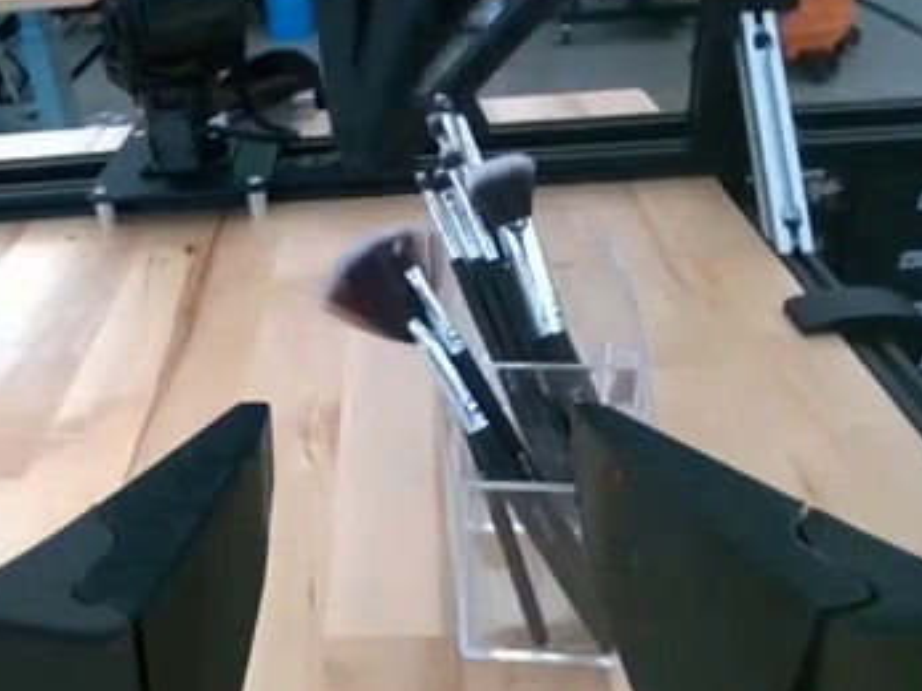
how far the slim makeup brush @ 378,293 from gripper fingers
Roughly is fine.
0.16 meters away.

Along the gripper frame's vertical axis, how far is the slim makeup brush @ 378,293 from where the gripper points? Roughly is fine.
Move 0.04 meters down.

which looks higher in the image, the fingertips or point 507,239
Point 507,239 is higher in the image.

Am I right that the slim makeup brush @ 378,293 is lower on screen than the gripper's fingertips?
No.

